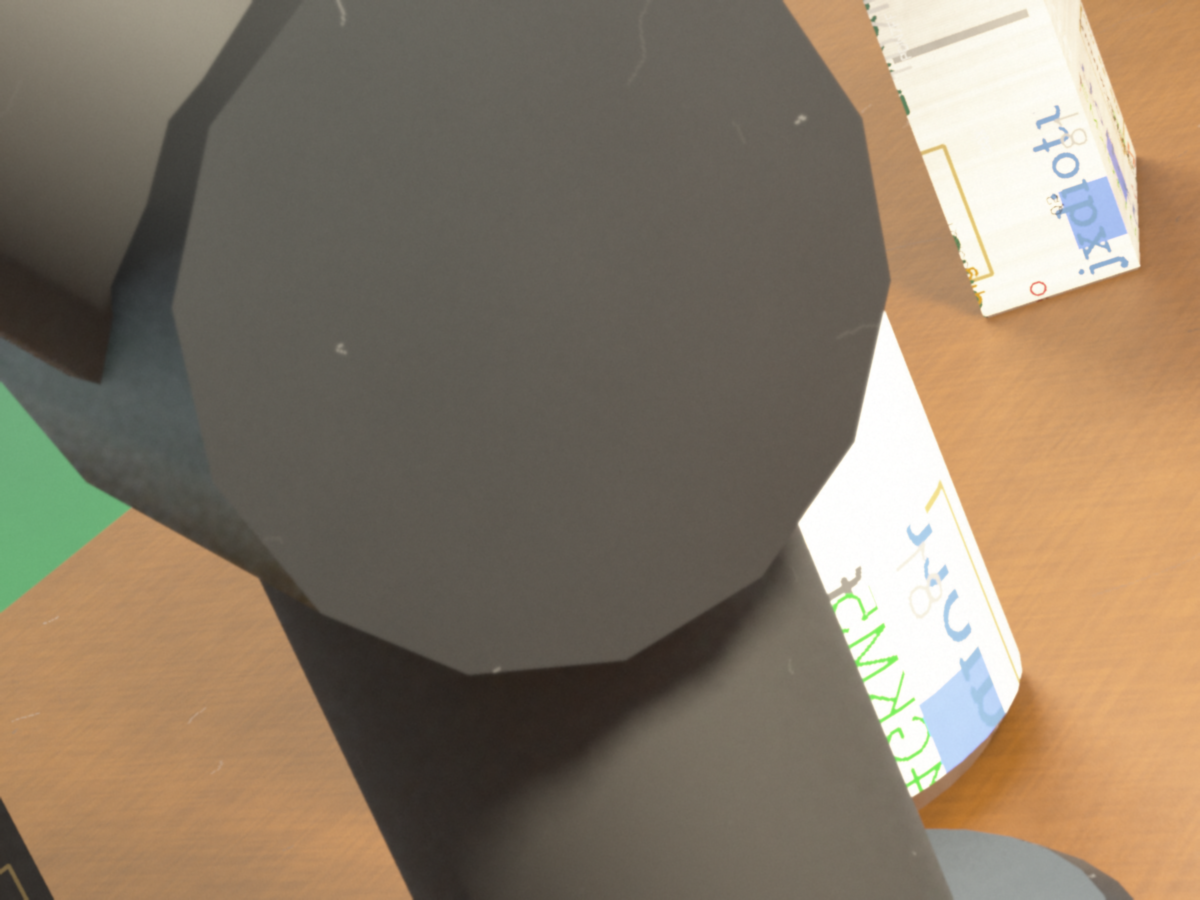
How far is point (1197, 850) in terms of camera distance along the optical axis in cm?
46.8

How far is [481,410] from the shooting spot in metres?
0.321

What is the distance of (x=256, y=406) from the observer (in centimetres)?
31.0

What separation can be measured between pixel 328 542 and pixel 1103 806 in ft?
0.692

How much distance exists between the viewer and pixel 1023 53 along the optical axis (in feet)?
2.272

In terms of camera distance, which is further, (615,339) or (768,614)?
(768,614)

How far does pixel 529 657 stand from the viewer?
327mm

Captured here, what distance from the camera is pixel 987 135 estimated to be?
2.301ft

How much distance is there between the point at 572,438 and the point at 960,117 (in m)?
0.391

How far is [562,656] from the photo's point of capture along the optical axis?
0.329m

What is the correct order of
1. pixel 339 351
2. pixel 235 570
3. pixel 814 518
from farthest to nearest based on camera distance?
1. pixel 235 570
2. pixel 814 518
3. pixel 339 351

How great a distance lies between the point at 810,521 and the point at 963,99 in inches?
9.13

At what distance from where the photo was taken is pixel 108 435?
34.6 cm

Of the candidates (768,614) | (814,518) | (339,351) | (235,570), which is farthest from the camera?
(235,570)

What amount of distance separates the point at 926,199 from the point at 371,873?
313 millimetres

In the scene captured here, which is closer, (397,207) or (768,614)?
(397,207)

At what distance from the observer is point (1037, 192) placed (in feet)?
2.312

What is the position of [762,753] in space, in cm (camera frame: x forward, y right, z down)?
(35.7, 1.9, 3.5)

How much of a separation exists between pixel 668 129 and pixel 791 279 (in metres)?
0.022

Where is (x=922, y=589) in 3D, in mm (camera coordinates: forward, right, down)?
(505, 53, 23)

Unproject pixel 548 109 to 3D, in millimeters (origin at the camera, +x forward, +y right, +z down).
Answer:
(319, -5, -35)

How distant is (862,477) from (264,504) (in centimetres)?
19.9

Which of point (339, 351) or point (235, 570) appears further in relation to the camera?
point (235, 570)
